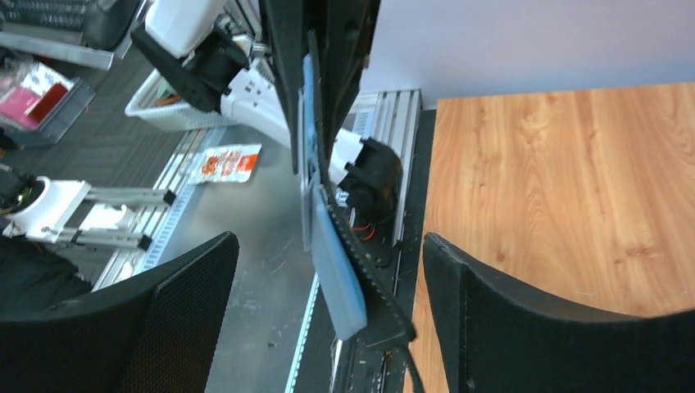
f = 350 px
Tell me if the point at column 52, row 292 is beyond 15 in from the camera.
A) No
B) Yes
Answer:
B
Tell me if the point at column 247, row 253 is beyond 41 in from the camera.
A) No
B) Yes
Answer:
A
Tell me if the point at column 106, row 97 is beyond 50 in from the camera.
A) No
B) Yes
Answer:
B
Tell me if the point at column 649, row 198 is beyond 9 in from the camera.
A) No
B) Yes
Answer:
B
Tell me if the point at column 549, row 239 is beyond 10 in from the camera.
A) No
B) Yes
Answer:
B
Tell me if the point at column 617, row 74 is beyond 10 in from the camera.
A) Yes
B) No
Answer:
A
